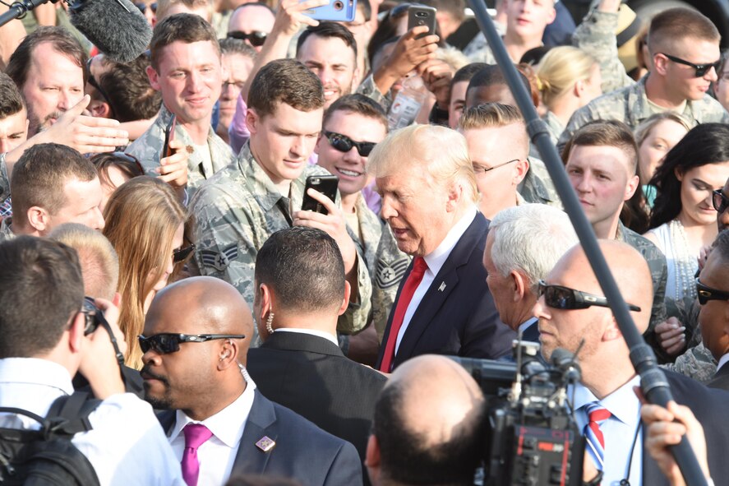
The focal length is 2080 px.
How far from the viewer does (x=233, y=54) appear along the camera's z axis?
52.7 feet

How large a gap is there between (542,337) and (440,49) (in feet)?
34.6

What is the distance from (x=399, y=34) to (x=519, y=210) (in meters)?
10.3

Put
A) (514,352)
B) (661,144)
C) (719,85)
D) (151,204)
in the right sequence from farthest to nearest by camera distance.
(719,85) → (661,144) → (151,204) → (514,352)

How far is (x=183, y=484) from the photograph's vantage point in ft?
20.6

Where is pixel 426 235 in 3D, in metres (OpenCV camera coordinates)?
(0.30, -0.04, 10.13)

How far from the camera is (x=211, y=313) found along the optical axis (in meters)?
7.34

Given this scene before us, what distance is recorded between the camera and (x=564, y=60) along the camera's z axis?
659 inches

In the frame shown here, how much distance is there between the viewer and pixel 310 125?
455 inches

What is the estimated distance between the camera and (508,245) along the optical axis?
28.5 ft

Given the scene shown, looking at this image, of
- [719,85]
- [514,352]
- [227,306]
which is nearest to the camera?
[514,352]

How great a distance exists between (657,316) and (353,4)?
3.89m

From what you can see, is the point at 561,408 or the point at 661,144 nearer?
the point at 561,408

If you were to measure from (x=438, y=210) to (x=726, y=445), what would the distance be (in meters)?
3.12

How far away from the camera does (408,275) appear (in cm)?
1062

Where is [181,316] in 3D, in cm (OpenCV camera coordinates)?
(-64, 26, 730)

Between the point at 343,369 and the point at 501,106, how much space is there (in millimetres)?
4425

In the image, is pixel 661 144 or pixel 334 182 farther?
pixel 661 144

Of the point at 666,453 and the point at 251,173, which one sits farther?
the point at 251,173

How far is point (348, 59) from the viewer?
15687 millimetres

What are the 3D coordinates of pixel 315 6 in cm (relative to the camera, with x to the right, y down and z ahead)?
(-33, -161, 1414)

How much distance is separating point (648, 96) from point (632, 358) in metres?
11.4

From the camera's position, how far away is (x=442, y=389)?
203 inches
